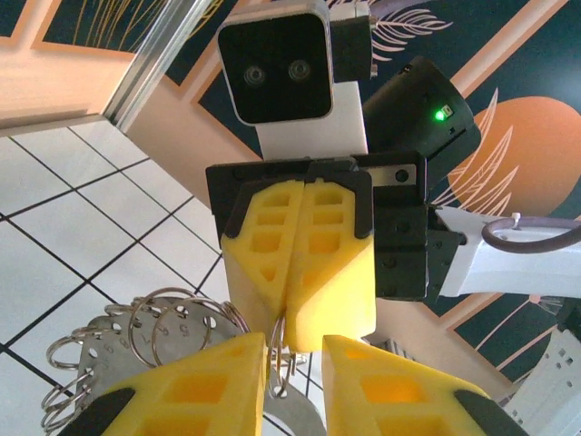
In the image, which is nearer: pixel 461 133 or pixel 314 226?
pixel 314 226

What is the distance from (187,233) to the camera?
1.797 feet

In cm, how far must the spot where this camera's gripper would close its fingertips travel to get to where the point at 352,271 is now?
2.8

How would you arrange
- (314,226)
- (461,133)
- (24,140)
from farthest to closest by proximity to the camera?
(24,140), (461,133), (314,226)

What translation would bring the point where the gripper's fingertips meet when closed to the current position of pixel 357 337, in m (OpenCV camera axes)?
(0.020, 0.003, 0.019)

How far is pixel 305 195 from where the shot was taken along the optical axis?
0.135m

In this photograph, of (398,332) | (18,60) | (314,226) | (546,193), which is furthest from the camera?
(398,332)

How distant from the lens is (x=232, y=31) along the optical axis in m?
0.134

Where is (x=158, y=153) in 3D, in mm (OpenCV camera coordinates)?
(-260, -132, 713)

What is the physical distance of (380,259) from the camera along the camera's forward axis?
168mm

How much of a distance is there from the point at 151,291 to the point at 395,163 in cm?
34.9

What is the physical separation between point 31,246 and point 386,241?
0.354 meters

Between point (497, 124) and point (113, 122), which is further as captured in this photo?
point (113, 122)

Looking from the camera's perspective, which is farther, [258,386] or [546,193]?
[546,193]

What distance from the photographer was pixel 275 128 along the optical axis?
164 millimetres

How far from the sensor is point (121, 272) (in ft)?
1.341

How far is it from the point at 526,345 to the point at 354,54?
84.9 cm

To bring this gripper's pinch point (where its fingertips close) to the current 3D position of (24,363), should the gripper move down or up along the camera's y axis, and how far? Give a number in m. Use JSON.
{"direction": "down", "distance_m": 0.079}

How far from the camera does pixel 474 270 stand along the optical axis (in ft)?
0.886

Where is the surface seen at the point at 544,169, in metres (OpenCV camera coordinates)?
(0.453, -0.090, 0.630)

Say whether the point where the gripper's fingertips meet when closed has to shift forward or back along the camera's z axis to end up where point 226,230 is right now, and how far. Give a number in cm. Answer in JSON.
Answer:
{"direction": "forward", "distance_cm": 2.9}

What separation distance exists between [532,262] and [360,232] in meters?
0.232

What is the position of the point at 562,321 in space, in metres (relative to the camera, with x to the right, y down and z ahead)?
(0.282, 0.104, 0.366)

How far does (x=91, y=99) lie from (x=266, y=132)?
56.0 cm

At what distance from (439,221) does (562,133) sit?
500mm

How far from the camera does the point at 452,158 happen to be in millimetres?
235

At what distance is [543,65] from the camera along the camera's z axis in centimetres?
57.3
